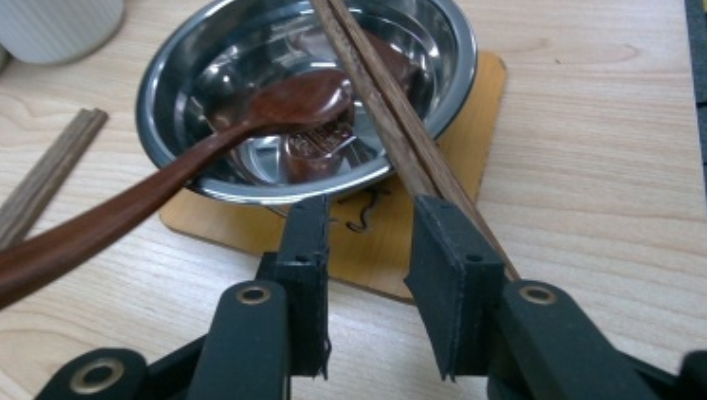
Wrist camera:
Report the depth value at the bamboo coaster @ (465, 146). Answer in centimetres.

18.8 centimetres

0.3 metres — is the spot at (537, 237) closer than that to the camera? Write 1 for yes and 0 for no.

1

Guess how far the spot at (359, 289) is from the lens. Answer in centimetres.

16.0 centimetres

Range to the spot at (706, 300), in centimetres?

14.5 centimetres

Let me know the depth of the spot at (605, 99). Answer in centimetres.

19.7 centimetres

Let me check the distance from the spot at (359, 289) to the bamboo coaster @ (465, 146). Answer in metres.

0.081 metres

